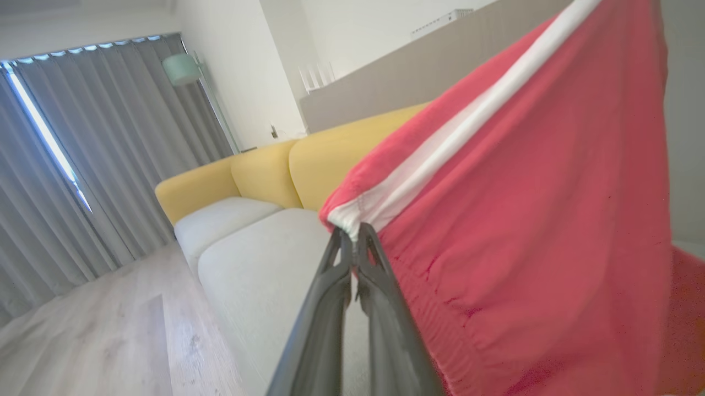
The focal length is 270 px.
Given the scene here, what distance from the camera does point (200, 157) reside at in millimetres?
3051

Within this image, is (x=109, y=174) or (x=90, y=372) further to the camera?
(x=109, y=174)

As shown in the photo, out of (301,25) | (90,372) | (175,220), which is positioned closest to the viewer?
(90,372)

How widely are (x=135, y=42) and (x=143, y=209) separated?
1707 mm

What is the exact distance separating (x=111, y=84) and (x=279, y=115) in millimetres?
2007

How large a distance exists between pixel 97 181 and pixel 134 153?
1.391 feet

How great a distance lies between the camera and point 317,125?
163.4cm

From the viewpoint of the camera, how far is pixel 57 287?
7.810 feet

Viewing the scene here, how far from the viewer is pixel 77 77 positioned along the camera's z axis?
7.751 ft

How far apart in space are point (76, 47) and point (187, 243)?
97.25 inches

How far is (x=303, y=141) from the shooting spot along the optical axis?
136.0 centimetres

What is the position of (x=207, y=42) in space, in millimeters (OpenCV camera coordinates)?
(-1300, -1501, 2349)

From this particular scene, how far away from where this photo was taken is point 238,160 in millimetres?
2199

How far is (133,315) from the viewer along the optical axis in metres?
1.609

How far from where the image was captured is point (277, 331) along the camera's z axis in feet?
1.861

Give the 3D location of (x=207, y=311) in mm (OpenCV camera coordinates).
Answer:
(-771, 540, 1409)

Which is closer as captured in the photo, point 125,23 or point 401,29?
point 401,29
